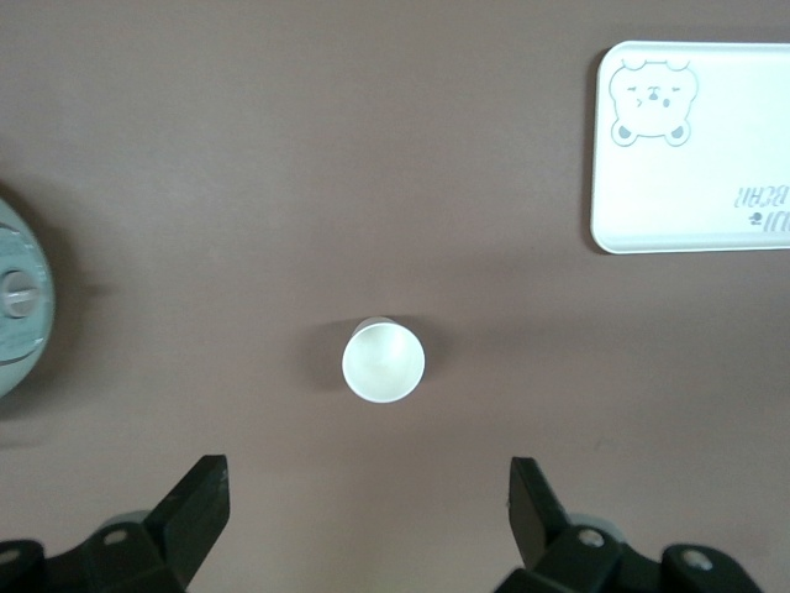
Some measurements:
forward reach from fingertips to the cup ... 0.283 m
